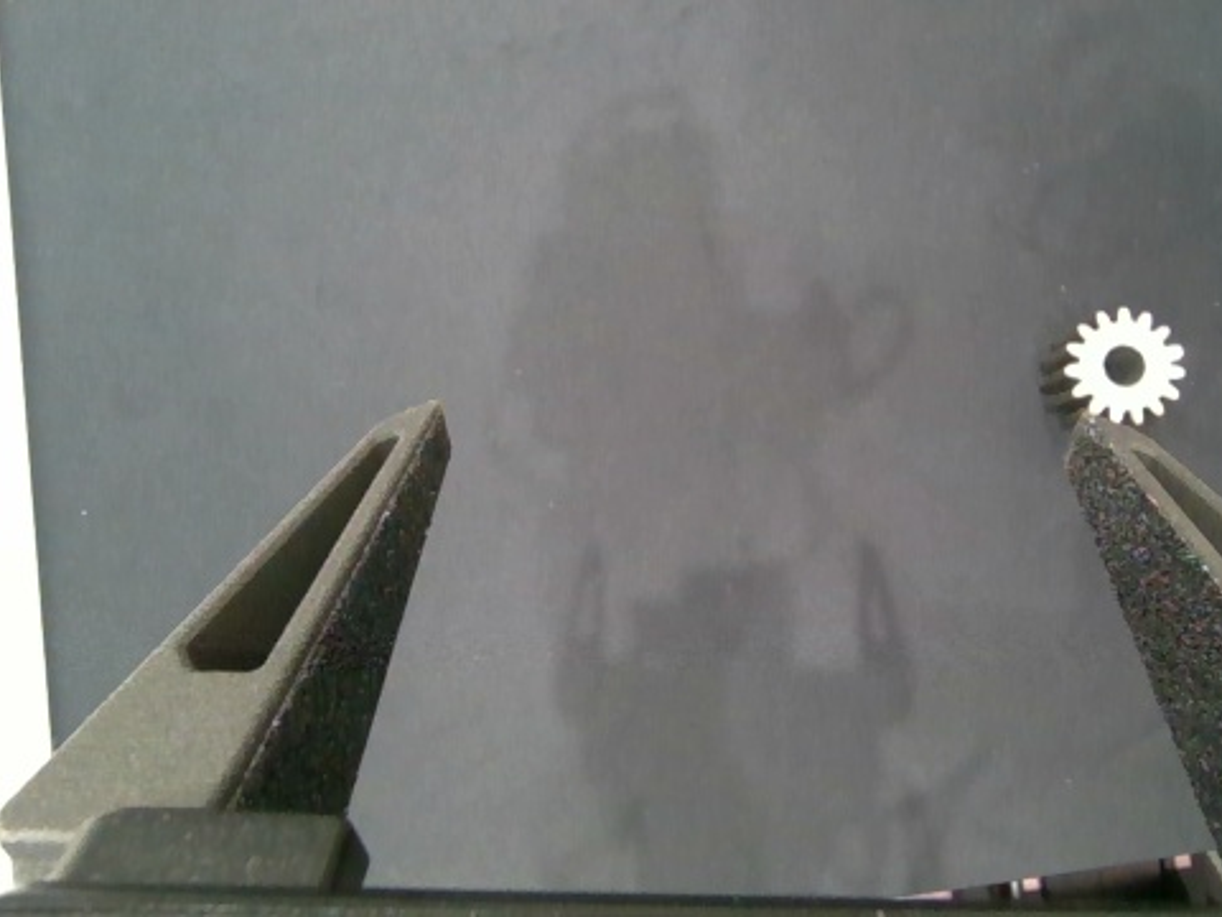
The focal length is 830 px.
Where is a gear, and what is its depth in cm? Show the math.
Position in the image: (1123, 368)
Edge pixels: (1071, 358), (1185, 374)
Size in the image = √((1185 - 1071)² + (374 - 358)²) = 115 px
Physical size ≈ 4.1 cm
Distance from the camera = focal length · physical size / size in the image = 830 · 4.1 / 115 = 29.6 cm
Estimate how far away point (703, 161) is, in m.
0.33
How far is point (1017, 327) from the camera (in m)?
0.32
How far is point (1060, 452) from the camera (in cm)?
31.8
